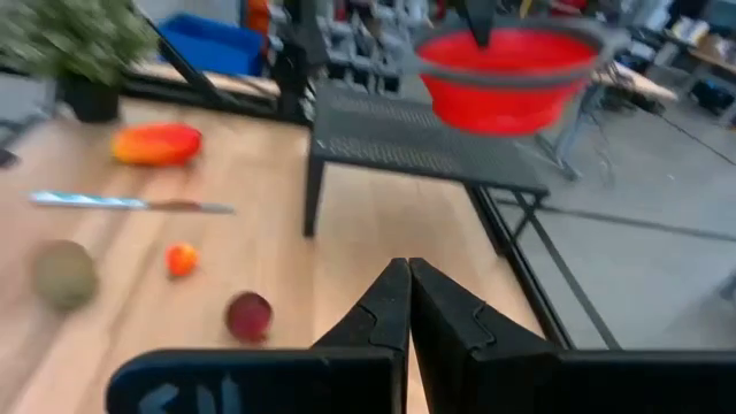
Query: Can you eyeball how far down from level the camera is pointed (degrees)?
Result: 37
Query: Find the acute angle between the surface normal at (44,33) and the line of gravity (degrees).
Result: 62
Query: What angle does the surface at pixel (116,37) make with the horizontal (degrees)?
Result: 87
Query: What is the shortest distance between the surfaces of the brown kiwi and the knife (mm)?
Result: 106
